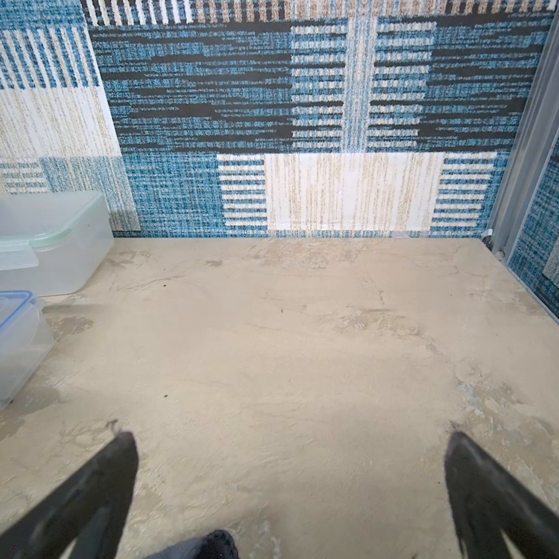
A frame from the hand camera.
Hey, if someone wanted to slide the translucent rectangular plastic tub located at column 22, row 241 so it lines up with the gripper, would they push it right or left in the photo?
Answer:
right
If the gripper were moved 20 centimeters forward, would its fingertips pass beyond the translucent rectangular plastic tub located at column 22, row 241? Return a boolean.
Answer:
false
